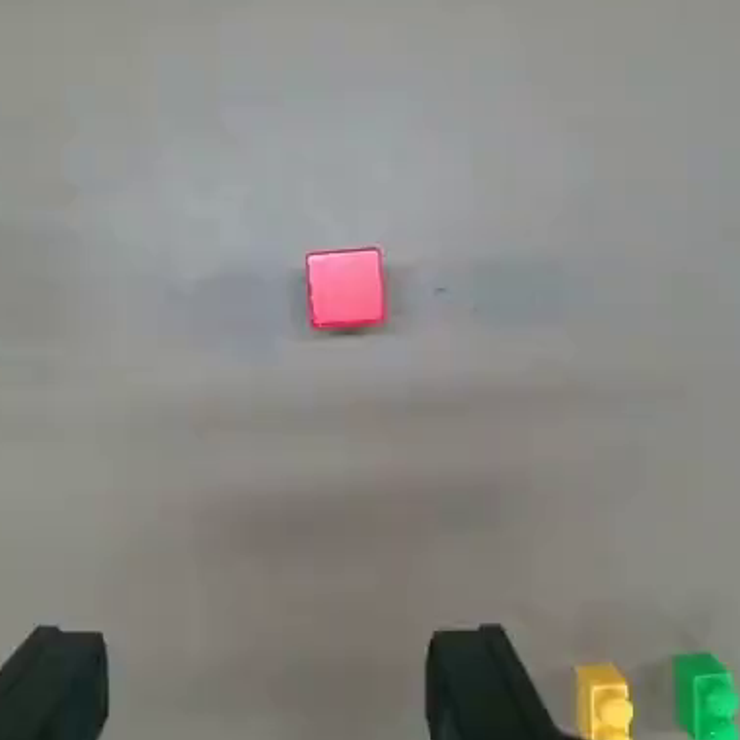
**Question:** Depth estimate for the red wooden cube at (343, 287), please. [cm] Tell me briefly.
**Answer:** The red wooden cube at (343, 287) appears at a camera distance of 50.3 centimetres.

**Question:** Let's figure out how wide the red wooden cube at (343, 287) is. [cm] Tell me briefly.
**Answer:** The red wooden cube at (343, 287) is approximately 5.2 centimetres in width.

